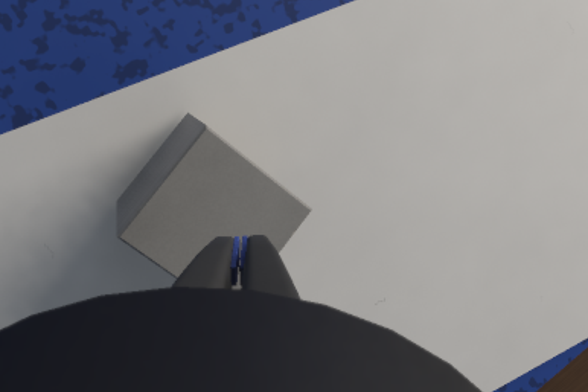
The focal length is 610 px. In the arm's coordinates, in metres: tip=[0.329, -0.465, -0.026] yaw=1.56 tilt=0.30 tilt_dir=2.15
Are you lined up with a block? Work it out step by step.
Block: at (201, 200)
Where the gripper would land: (214, 205)
Error right in the picture ≈ -0.004 m
Error up in the picture ≈ 0.002 m
Picture right, in the arm's axes = (cos(yaw), sin(yaw)) = (cos(1.56), sin(1.56)) = (0.011, 1.000)
Picture up, in the arm's axes = (-sin(yaw), cos(yaw)) = (-1.000, 0.011)
Move = error right × picture right + error up × picture up = -0.004 × (0.011, 1.000) + 0.002 × (-1.000, 0.011) = (-0.002, -0.004) m
Goal = tip + move = (0.329, -0.465) + (-0.002, -0.004) = (0.327, -0.469) m
Distance to move = √((-0.002)² + (-0.004)²) = 0.004 m
Lined up (within 0.02 m)? 0.004 < 0.02, so yes
